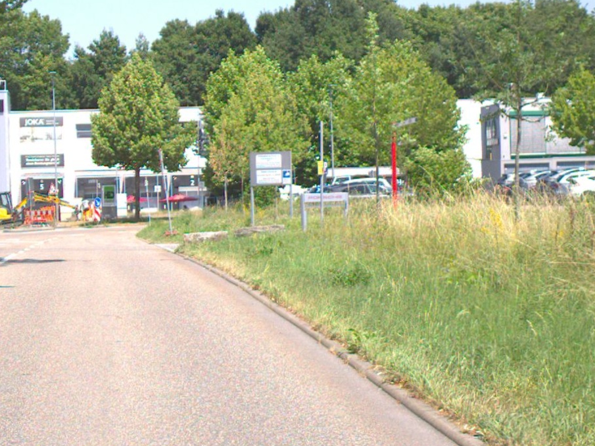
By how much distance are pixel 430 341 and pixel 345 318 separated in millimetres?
3315

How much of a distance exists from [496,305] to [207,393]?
4.39m

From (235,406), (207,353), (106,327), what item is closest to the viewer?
(235,406)

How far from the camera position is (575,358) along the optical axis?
1345 cm

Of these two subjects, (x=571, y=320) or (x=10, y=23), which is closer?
(x=571, y=320)

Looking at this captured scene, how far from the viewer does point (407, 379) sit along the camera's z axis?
1511 cm

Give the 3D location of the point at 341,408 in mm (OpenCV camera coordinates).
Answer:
(270, 1140, 14032)

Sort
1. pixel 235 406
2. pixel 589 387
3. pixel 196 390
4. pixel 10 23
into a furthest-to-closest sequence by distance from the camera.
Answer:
1. pixel 10 23
2. pixel 196 390
3. pixel 235 406
4. pixel 589 387

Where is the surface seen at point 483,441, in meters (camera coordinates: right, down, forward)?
(0.97, 1.14, 11.96)

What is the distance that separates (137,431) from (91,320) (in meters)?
9.62

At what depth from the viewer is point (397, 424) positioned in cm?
1315

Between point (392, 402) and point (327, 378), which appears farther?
point (327, 378)

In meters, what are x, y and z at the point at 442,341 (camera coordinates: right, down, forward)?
(1.04, 0.85, 16.40)

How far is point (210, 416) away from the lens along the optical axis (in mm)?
13651

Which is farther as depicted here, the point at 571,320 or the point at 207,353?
the point at 207,353

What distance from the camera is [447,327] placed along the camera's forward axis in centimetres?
1790

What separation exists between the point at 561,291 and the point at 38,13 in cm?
2295

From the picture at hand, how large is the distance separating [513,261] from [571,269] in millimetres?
693

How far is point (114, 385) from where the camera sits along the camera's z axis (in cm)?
1555

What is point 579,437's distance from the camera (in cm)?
1092

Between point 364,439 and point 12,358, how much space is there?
5926 mm

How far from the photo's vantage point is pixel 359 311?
66.2 ft

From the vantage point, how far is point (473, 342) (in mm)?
16453
